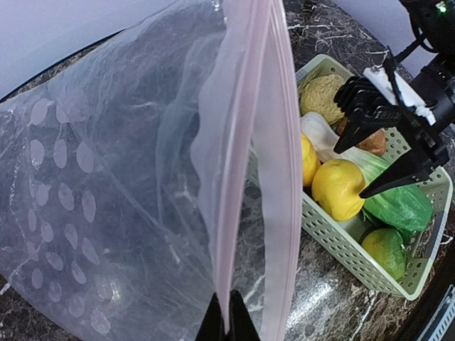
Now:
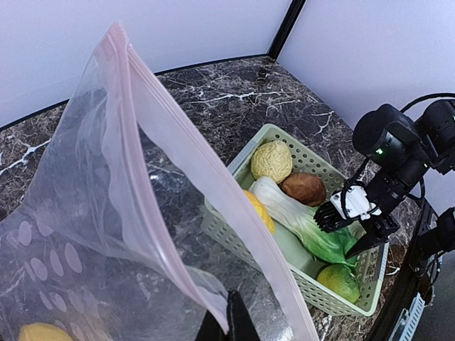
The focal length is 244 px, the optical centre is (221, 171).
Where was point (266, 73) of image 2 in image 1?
[312, 5]
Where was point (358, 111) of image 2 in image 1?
[415, 53]
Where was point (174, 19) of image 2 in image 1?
out of view
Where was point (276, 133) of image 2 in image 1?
[332, 67]
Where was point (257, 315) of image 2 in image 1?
[300, 284]
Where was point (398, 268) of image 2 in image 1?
[451, 237]
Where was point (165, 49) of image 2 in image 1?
out of view
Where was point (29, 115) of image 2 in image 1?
[46, 68]
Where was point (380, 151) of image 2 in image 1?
moved
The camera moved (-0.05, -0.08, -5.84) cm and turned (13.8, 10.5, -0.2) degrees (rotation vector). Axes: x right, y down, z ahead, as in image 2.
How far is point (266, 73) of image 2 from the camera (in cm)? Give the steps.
Same point in image 1: (312, 5)
Lens distortion: too large to triangulate
Estimated depth ≈ 68.3 cm
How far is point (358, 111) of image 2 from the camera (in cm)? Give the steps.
Same point in image 1: (415, 53)
Lens distortion: too large to triangulate
Estimated depth ≈ 67.9 cm
